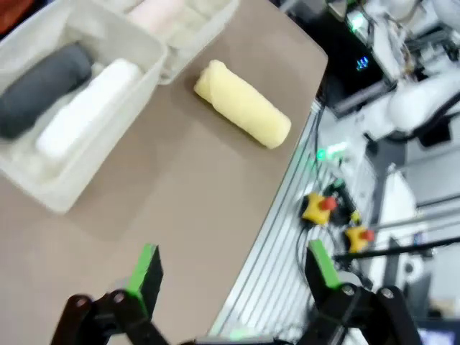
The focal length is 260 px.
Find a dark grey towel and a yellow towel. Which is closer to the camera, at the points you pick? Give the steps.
Dark grey towel: pixel (65, 70), depth ~ 32.8 cm
Yellow towel: pixel (231, 95), depth ~ 48.4 cm
Compare the depths: 32.8 < 48.4
Closer to the camera: dark grey towel
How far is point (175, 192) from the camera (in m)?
0.447
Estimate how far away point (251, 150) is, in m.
0.551
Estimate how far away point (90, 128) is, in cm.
34.8
